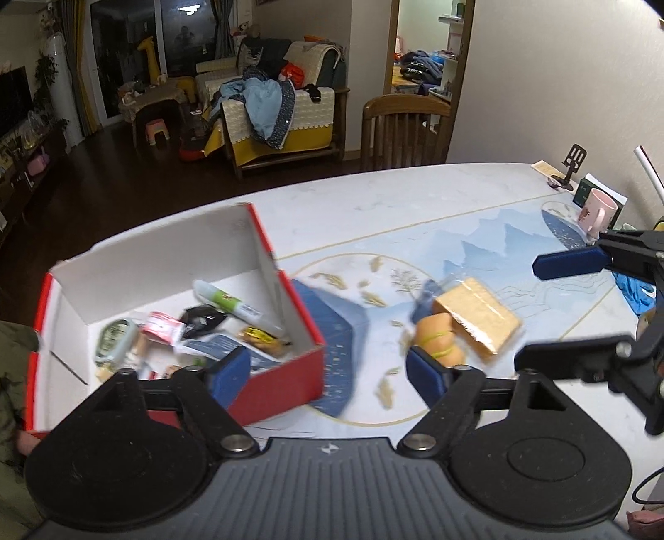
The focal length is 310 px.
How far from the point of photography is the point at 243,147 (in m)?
1.735

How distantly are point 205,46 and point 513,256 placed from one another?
481.3cm

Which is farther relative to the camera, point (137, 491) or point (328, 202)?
point (328, 202)

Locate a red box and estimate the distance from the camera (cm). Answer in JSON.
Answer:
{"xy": [305, 328], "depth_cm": 24.6}

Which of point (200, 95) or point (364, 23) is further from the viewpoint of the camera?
point (200, 95)

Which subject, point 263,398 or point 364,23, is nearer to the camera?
point 263,398

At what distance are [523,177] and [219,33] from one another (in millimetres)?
4591

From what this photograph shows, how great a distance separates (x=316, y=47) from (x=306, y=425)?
2.147 metres

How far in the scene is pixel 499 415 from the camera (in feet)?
0.901

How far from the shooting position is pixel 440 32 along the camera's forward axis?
2.665 meters

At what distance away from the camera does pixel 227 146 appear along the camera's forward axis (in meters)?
1.759

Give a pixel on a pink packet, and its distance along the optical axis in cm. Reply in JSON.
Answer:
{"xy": [162, 332], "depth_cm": 30.2}

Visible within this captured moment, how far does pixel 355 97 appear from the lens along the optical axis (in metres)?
1.888

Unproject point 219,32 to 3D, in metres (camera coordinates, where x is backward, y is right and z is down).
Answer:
(-3.210, -1.558, -3.492)

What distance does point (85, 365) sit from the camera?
0.947ft

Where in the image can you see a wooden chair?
(405,129)

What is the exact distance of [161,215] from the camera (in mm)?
1703

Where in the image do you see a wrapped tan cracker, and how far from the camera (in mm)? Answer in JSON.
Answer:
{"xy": [477, 316], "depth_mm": 346}

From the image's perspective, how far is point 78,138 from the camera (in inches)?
113.76

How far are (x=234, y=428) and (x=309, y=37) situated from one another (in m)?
2.663

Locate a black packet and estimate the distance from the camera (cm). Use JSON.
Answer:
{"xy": [203, 320], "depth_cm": 30.6}

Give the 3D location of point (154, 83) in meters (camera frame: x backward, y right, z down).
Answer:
(-3.105, -2.356, -2.620)

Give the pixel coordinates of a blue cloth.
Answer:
(635, 291)
